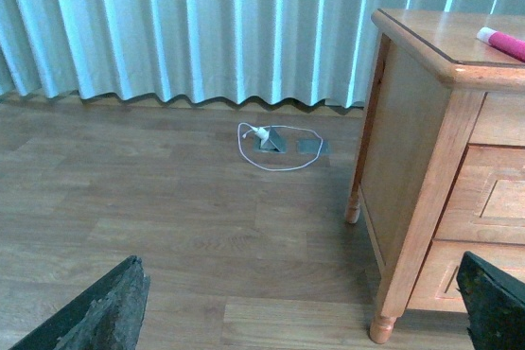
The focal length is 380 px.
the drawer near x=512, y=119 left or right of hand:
right
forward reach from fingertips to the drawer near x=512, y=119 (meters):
0.34
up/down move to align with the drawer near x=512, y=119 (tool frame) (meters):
down 0.07
